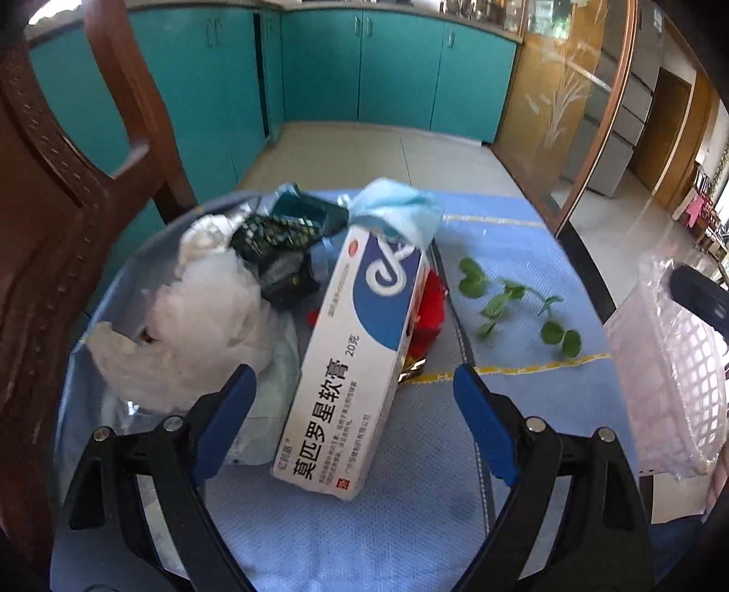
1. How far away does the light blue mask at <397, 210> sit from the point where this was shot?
About 17.8 cm from the camera.
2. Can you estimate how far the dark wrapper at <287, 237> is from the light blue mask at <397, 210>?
They're about 7.3 cm apart.
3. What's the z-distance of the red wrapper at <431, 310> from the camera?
Close to 15.0 cm.
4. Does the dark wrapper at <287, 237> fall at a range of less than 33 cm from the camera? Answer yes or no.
Yes
